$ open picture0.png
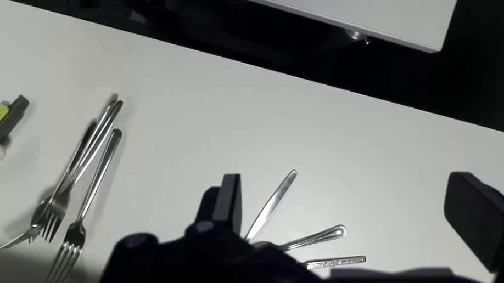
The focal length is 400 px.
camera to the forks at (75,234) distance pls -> approx. 49.5 cm
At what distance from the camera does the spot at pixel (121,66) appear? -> approx. 47.1 cm
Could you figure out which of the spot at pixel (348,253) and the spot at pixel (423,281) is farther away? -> the spot at pixel (348,253)
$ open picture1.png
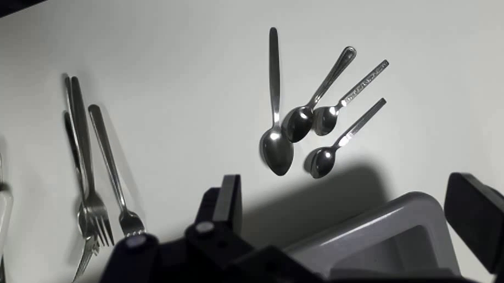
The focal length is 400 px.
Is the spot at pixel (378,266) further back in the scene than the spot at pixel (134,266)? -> yep
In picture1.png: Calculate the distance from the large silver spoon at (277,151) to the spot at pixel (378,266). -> approx. 19.6 cm
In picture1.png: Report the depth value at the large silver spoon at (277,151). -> approx. 46.1 cm
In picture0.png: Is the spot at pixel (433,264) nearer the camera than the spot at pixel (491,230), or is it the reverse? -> the spot at pixel (491,230)
